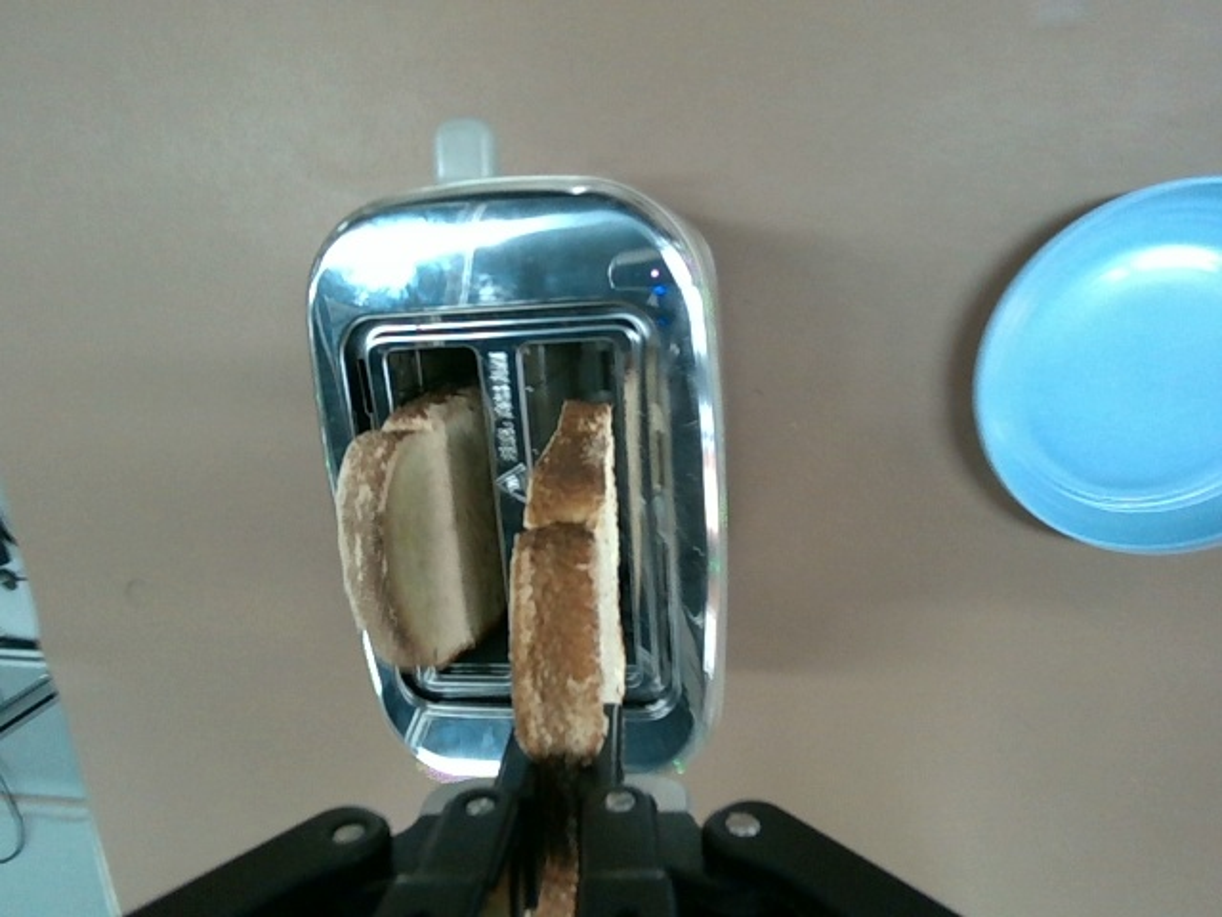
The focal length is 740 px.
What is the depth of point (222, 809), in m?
0.599
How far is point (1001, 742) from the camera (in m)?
0.489
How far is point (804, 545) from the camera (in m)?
0.467
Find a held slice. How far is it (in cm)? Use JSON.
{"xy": [568, 640], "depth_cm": 13.5}
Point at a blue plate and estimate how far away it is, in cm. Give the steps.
Pixel: (1117, 363)
Edges: (1096, 209), (1096, 545)
Size in the image = 545 - 209 = 336 px
Actual size: about 18.6 cm
Distance = focal length * actual size / size in the image = 740 * 18.6 / 336 = 41.0 cm
